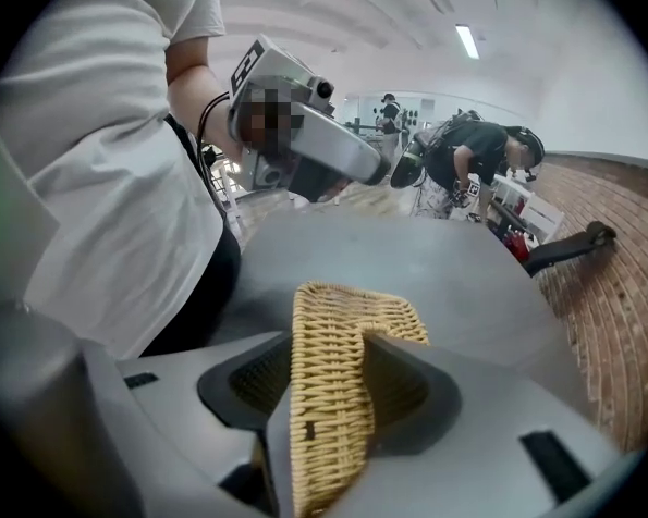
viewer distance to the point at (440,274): 31.1 centimetres
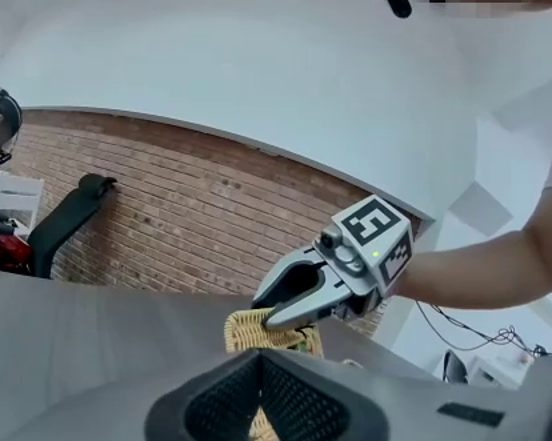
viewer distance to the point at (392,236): 18.7 centimetres
